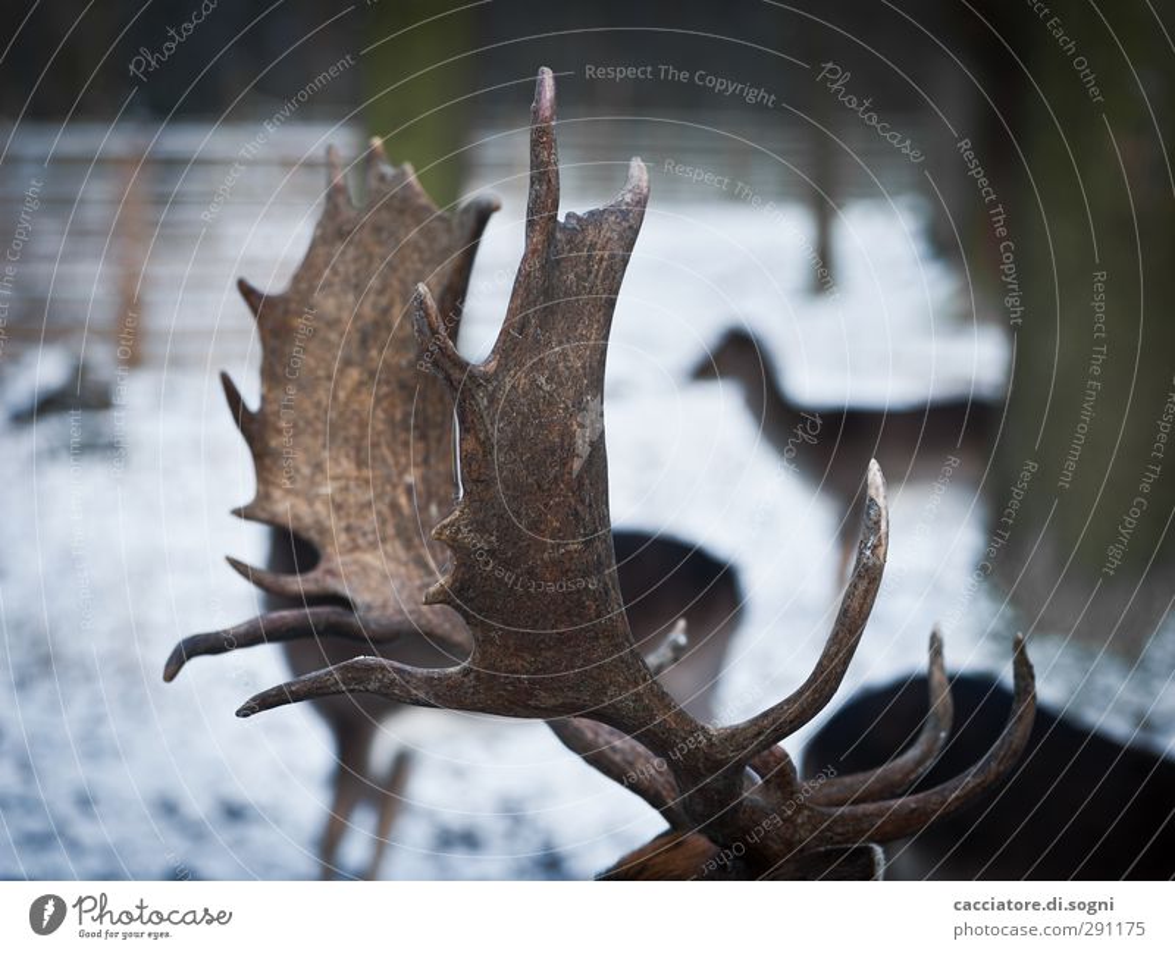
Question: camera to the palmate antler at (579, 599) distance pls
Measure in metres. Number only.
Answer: 1.48

